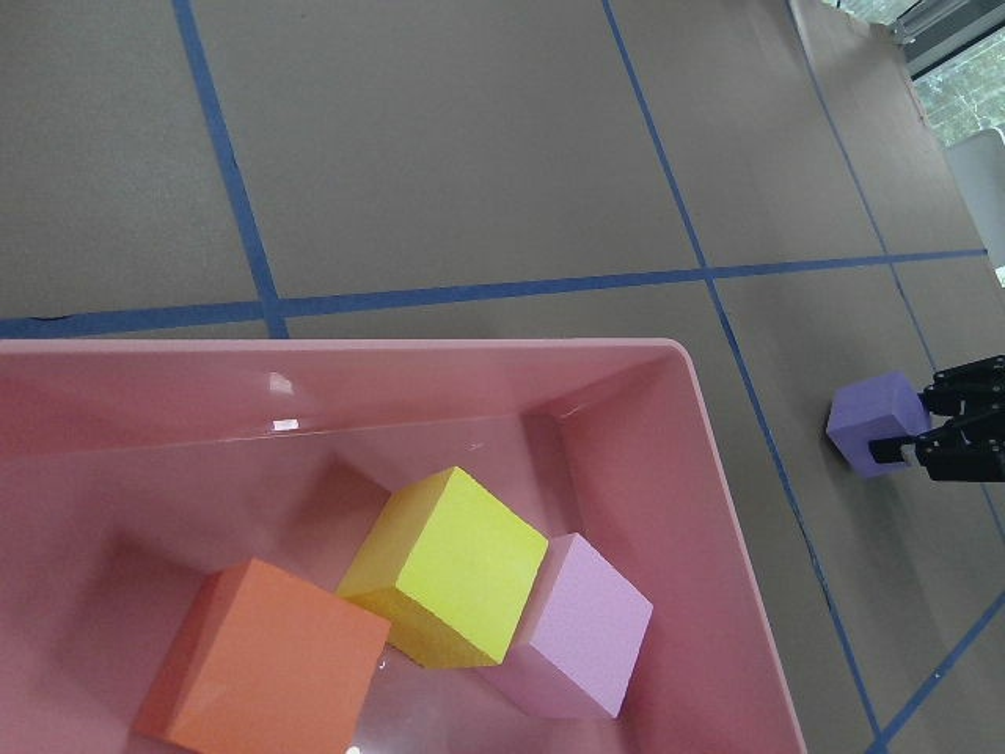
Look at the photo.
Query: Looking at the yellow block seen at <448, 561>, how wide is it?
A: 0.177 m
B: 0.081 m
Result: B: 0.081 m
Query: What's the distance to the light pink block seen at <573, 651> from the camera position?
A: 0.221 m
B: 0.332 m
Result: B: 0.332 m
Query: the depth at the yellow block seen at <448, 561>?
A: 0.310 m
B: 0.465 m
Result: A: 0.310 m
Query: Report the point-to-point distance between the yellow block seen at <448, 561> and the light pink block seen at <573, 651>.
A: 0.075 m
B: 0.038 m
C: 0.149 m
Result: A: 0.075 m
